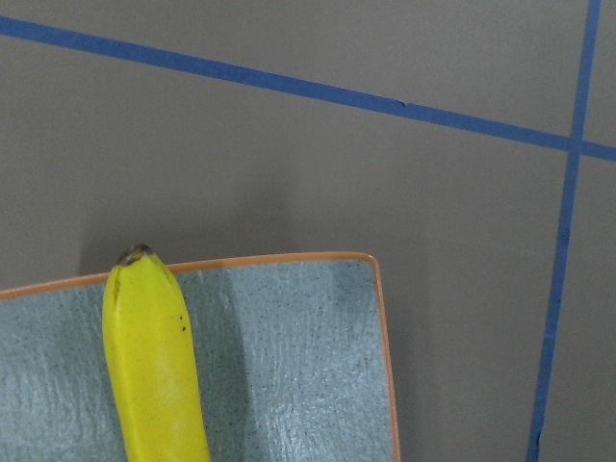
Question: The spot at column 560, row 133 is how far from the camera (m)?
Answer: 0.322 m.

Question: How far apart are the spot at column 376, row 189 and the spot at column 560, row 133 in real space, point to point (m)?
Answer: 0.146 m.

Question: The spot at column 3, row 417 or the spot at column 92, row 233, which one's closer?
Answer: The spot at column 3, row 417.

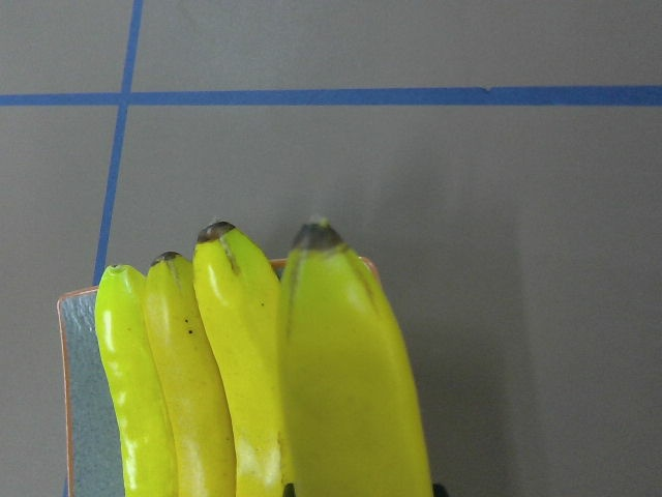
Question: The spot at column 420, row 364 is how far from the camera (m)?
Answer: 0.265 m.

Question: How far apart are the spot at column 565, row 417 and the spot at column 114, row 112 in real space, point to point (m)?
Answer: 0.369 m.

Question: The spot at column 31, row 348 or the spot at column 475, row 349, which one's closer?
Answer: The spot at column 475, row 349.

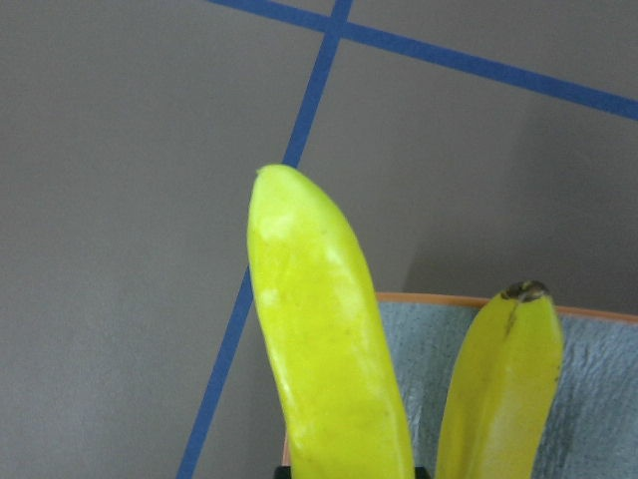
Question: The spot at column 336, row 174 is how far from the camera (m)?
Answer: 0.278 m.

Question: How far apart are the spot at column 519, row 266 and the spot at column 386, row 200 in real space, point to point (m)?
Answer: 0.084 m.

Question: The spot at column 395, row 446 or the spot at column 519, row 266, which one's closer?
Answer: The spot at column 395, row 446.

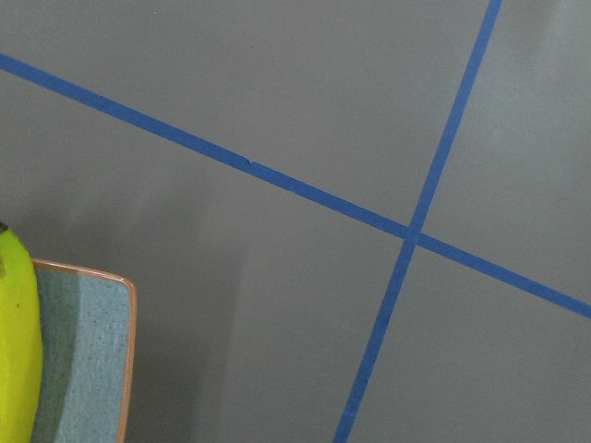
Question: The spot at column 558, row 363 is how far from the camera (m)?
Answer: 0.340 m.

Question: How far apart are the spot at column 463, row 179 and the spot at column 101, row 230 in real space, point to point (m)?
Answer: 0.269 m.

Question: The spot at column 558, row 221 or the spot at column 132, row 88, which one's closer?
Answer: The spot at column 132, row 88.

